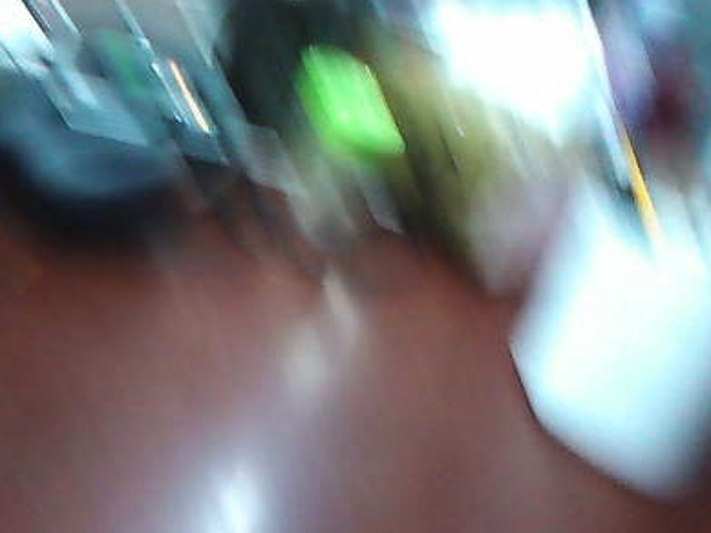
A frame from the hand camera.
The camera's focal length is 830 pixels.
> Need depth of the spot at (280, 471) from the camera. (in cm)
34.9 cm
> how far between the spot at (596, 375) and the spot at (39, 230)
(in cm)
31.2 cm
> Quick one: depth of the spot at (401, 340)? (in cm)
47.3 cm
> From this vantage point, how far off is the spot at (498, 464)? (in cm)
39.6 cm
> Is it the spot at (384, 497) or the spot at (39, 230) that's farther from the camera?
the spot at (39, 230)
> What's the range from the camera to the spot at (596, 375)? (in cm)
41.4 cm
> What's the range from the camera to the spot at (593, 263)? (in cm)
41.2 cm
